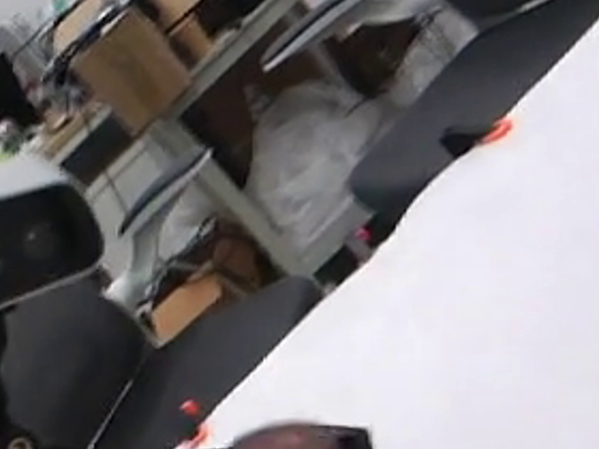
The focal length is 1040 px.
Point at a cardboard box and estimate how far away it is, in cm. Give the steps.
Location: (127, 67)
Edge pixels: (100, 36), (170, 106)
Size in the image = sqrt((170 - 100)^2 + (106 - 36)^2) = 99 px
True size: about 21.9 cm
Distance = focal length * true size / size in the image = 1040 * 21.9 / 99 = 230.1 cm
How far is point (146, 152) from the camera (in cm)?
299.1
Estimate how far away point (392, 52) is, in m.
2.707
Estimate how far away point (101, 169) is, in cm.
307.5
